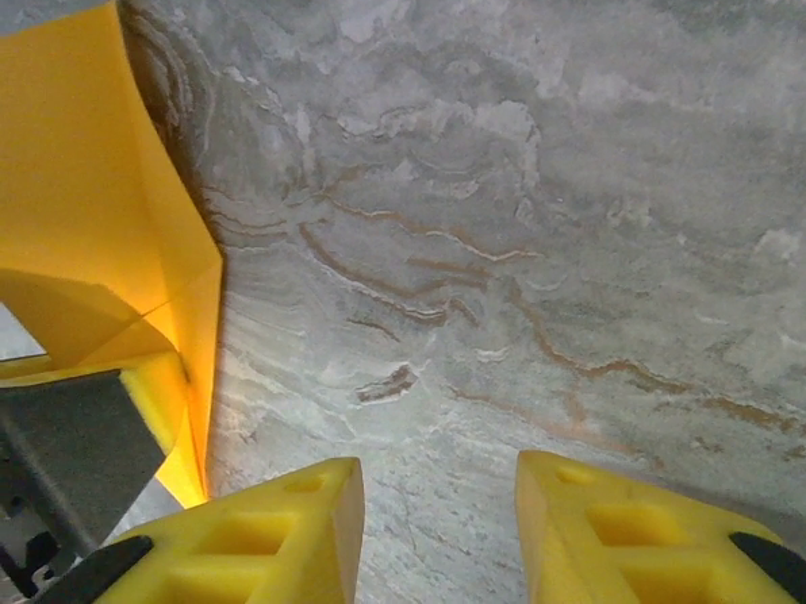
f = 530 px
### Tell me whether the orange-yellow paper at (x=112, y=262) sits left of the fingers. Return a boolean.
True

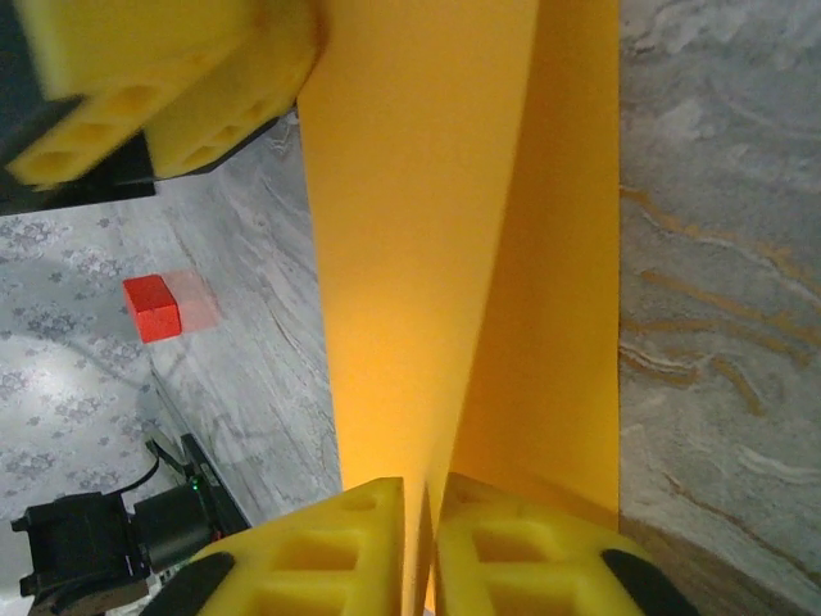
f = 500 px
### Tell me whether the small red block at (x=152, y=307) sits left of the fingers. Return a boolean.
True

